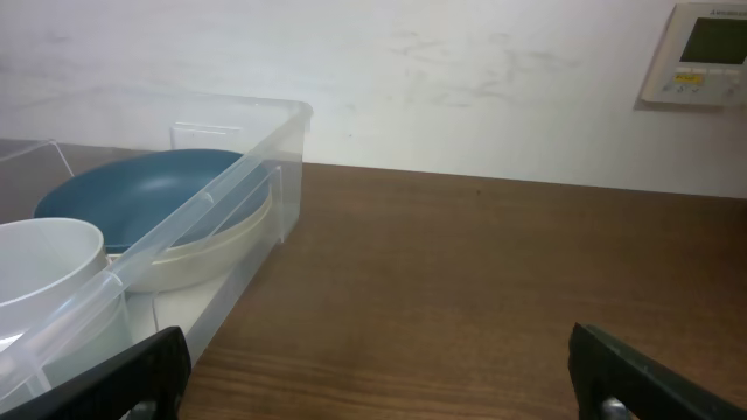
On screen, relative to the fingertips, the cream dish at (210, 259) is higher.
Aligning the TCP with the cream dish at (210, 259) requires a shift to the left.
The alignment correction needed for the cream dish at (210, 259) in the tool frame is 4.9 in left and 3.4 in down.
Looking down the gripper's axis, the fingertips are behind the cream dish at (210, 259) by 7.0 in.
